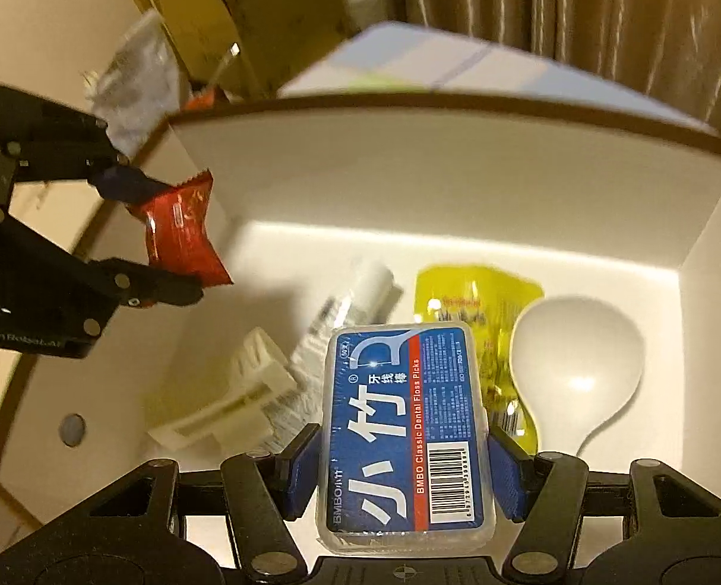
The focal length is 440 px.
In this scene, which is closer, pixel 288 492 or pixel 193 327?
pixel 288 492

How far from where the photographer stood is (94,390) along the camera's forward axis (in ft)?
0.759

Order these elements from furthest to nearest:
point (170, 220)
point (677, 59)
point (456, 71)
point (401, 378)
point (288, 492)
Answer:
point (677, 59) > point (456, 71) > point (170, 220) > point (401, 378) > point (288, 492)

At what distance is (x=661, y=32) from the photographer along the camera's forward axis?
2.875 ft

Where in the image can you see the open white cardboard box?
[465, 180]

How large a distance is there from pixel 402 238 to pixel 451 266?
0.066 meters

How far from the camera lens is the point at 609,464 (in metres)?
0.194

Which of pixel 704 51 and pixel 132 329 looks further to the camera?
pixel 704 51

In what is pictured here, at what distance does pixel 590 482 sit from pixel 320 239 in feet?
0.865

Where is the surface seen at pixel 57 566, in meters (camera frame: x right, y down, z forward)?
(-0.047, 0.039, 0.045)

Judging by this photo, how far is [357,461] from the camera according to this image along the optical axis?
0.397ft

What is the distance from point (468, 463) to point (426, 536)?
2.4 centimetres

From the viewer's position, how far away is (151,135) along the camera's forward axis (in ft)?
0.847

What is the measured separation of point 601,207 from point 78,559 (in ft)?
0.868

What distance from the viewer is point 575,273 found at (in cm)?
25.8

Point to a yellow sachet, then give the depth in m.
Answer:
[465,299], 0.233 m

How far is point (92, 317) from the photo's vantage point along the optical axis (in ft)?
0.496

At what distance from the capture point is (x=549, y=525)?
62 mm

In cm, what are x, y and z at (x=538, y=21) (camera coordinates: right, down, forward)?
(49.8, -82.2, 106.2)
